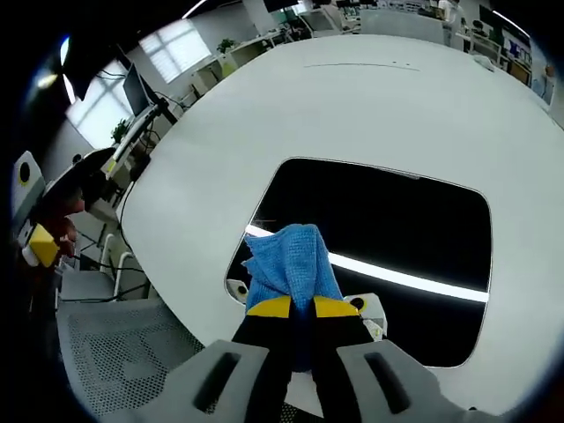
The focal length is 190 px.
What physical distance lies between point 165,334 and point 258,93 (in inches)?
18.76

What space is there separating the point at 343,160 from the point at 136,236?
0.382 meters

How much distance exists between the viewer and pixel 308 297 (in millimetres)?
100

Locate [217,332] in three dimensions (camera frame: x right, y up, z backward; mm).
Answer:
(-71, -111, -138)

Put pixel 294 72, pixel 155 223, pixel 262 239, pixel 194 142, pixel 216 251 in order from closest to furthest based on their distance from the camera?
pixel 262 239, pixel 216 251, pixel 155 223, pixel 194 142, pixel 294 72

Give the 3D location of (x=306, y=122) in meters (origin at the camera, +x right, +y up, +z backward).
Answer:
(0.019, 0.129, -0.237)

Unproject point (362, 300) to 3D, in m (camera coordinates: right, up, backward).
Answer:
(0.050, -0.061, -0.115)

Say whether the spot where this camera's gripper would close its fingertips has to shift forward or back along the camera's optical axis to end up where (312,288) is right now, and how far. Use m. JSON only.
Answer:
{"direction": "back", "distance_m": 0.025}

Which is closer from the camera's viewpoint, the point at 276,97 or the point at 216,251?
the point at 216,251

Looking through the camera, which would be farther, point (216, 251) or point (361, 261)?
point (216, 251)

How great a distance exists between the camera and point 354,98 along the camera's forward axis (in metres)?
0.237

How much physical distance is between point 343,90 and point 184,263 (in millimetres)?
356

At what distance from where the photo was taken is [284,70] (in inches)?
16.21

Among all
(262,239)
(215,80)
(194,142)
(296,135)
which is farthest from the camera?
(215,80)

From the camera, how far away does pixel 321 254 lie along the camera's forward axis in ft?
0.375

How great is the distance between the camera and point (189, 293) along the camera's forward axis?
0.168 m

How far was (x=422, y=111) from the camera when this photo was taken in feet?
0.607

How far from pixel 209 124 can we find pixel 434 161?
433 mm

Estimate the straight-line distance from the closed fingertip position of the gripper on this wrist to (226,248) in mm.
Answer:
96

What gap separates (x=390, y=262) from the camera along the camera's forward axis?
0.399ft

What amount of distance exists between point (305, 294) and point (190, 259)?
0.155m

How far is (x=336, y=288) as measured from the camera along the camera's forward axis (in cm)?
11.0

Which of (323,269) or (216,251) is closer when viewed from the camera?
(323,269)

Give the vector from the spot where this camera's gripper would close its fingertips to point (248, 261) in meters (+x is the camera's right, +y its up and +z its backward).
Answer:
(-0.044, 0.020, -0.006)

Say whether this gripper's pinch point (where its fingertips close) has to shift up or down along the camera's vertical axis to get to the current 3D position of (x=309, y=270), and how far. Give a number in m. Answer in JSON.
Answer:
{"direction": "up", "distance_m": 0.023}

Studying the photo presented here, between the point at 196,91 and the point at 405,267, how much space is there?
5.559 metres

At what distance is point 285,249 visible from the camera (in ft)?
0.374
